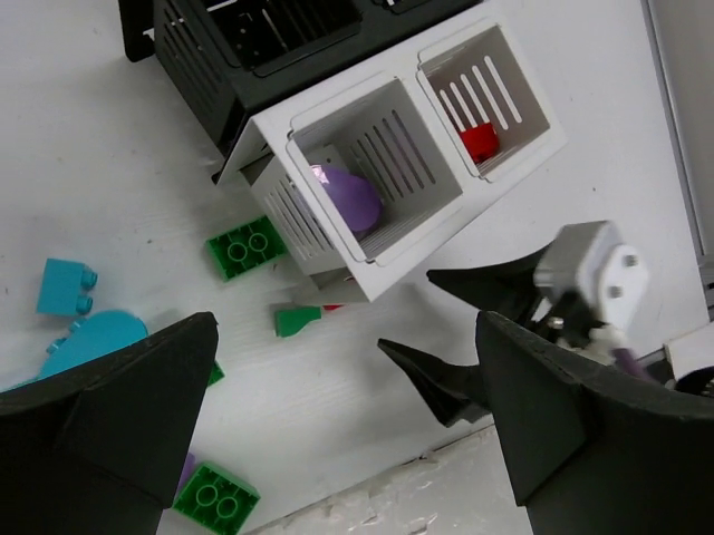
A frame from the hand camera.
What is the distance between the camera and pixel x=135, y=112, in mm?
Approx. 302 mm.
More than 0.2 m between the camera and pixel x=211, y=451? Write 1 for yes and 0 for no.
1
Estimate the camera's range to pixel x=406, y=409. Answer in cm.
Approx. 37.1 cm.
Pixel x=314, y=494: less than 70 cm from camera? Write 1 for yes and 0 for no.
1
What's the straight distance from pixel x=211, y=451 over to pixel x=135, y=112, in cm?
Approx. 24.4 cm.
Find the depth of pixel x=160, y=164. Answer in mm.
Approx. 306 mm.
